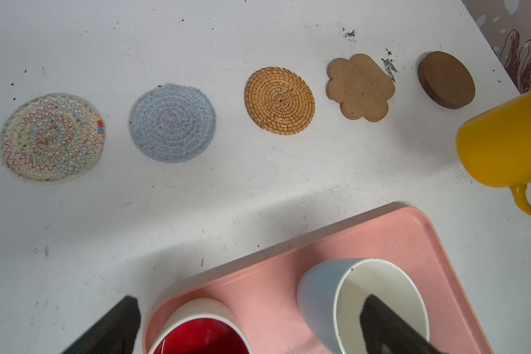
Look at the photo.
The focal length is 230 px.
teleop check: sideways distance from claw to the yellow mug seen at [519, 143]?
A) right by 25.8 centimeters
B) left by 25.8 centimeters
A

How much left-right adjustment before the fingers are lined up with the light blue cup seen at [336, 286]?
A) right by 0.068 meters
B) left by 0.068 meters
A

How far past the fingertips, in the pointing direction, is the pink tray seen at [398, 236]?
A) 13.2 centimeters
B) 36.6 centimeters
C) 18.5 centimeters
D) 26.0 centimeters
C

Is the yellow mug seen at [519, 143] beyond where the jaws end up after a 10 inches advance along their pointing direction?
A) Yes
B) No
B

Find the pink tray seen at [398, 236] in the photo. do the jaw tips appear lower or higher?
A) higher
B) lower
B

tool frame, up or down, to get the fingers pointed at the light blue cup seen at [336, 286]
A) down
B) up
A

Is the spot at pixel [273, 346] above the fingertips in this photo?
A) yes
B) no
B

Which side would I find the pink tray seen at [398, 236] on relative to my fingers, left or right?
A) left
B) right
B

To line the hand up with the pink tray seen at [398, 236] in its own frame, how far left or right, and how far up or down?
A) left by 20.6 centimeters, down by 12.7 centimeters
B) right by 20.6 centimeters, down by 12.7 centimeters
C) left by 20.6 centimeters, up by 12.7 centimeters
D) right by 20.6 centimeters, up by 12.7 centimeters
B

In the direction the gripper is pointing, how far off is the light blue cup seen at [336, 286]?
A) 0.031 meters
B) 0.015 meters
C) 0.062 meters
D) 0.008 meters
C

